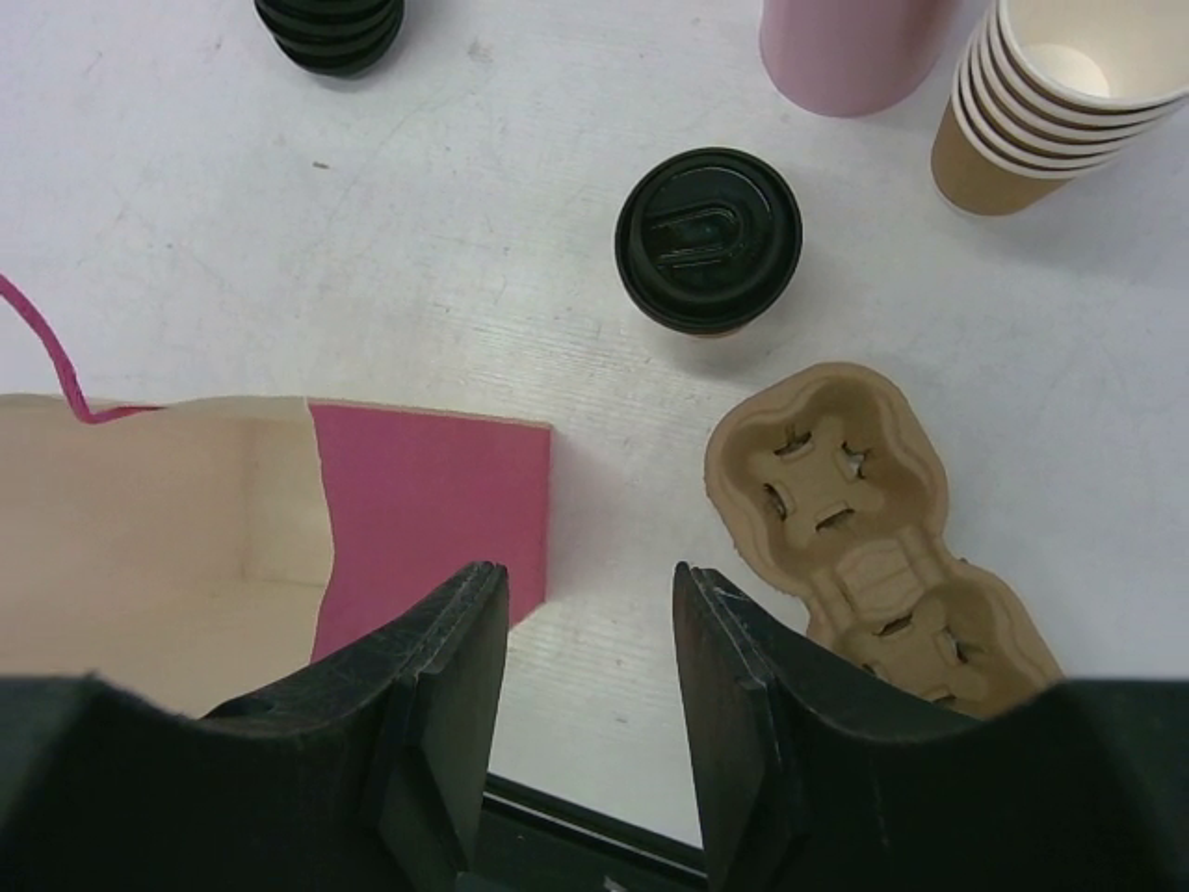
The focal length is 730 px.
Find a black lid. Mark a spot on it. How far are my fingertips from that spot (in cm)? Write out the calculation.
Where the fingertips would meet: at (576, 535), depth ≈ 14.9 cm
Black lid: at (708, 233), depth ≈ 33.9 cm
Forward = object depth − fingertip depth = 33.9 − 14.9 = 19.0 cm
Right of the fingertips ≈ 5.8 cm
Down from the fingertips ≈ -11.6 cm
Distance = √(forward² + right² + down²) = √(19.0² + 5.8² + (-11.6)²) = 23.0 cm
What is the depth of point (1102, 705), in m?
0.032
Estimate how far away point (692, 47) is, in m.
0.451
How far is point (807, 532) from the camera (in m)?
0.398
